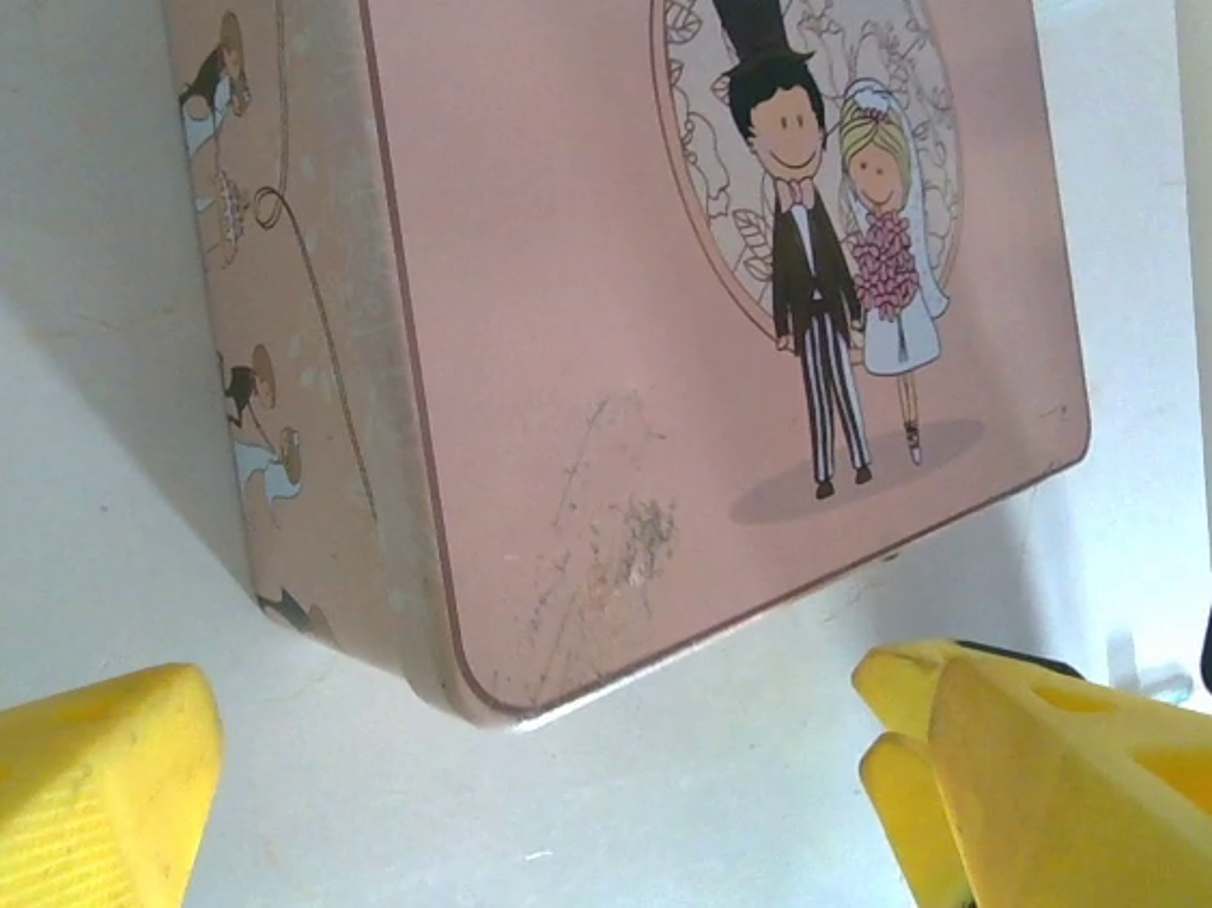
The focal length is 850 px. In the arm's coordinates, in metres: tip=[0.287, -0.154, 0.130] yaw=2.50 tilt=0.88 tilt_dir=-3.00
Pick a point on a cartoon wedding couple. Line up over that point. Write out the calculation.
Cartoon wedding couple: pixel (894, 300)
Going straight down, the gripper lands at: (395, 655)
Offset right in the image ≈ 0.129 m
Offset up in the image ≈ 0.069 m
Image right, in the arm's axes = (cos(yaw), sin(yaw)) = (cos(2.50), sin(2.50)) = (-0.801, 0.598)
Image up, in the arm's axes = (-sin(yaw), cos(yaw)) = (-0.598, -0.801)
Move = offset right × image right + offset up × image up = 0.129 × (-0.801, 0.598) + 0.069 × (-0.598, -0.801) = (-0.145, 0.022) m
Target = tip + move = (0.287, -0.154) + (-0.145, 0.022) = (0.142, -0.132) m
Length of the move = √((-0.145)² + 0.022²) = 0.147 m
Already lined up (within 0.02 m)? 0.147 ≥ 0.02, so no
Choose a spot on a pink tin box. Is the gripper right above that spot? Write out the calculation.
Pink tin box: pixel (627, 203)
Going straight down, the gripper lands at: (395, 655)
Offset right in the image ≈ 0.042 m
Offset up in the image ≈ 0.075 m
Image right, in the arm's axes = (cos(yaw), sin(yaw)) = (cos(2.50), sin(2.50)) = (-0.801, 0.598)
Image up, in the arm's axes = (-sin(yaw), cos(yaw)) = (-0.598, -0.801)
Move = offset right × image right + offset up × image up = 0.042 × (-0.801, 0.598) + 0.075 × (-0.598, -0.801) = (-0.078, -0.035) m
Target = tip + move = (0.287, -0.154) + (-0.078, -0.035) = (0.209, -0.189) m
Length of the move = √((-0.078)² + (-0.035)²) = 0.085 m
Lined up (within 0.02 m)? 0.085 ≥ 0.02, so no
